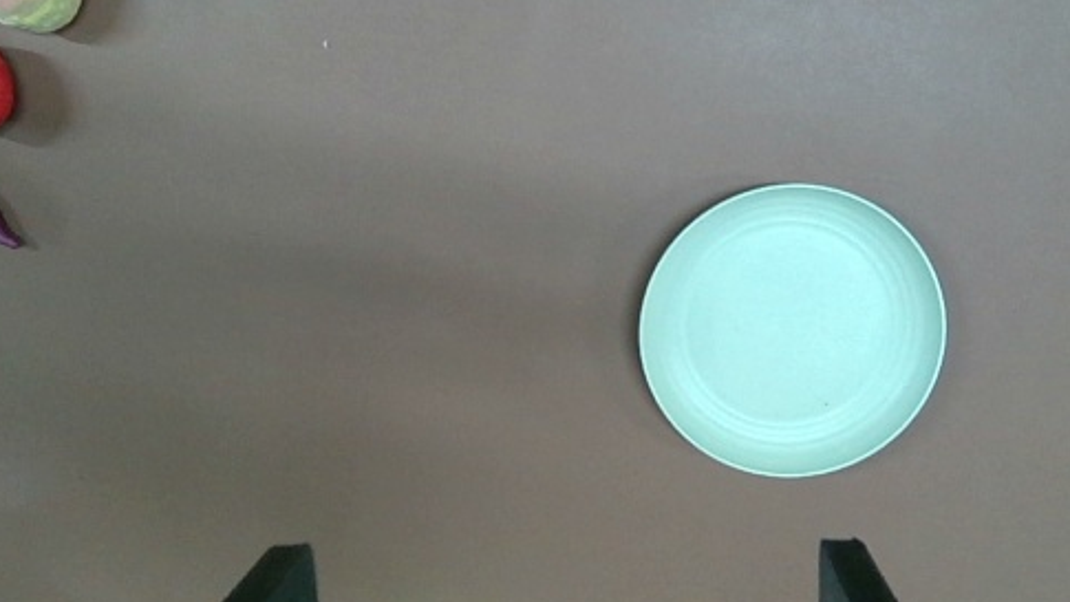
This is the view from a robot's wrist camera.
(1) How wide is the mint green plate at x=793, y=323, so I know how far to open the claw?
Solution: ~22.1 cm
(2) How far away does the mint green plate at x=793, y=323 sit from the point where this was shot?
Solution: ~63.9 cm
